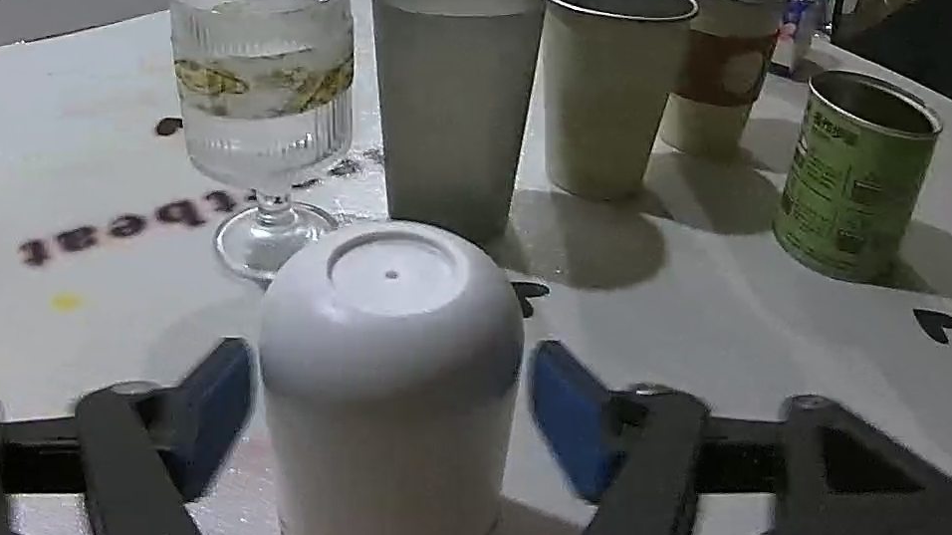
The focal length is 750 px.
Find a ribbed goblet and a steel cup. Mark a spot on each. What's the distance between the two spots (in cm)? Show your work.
Ribbed goblet: at (262, 104), depth ≈ 26.9 cm
Steel cup: at (610, 99), depth ≈ 34.4 cm
Difference across the image ≈ 15.2 cm
Depth difference = 34.4 − 26.9 = 7.5 cm
Straight-line distance = √(difference across the image² + depth difference²) = √(15.2² + 7.5²) = 16.9 cm
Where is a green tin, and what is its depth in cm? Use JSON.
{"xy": [857, 188], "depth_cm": 29.2}
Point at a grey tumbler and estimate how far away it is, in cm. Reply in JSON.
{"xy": [456, 104], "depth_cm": 30.7}
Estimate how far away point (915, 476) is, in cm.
6.9
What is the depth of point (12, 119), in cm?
45.6
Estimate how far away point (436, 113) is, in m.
0.31
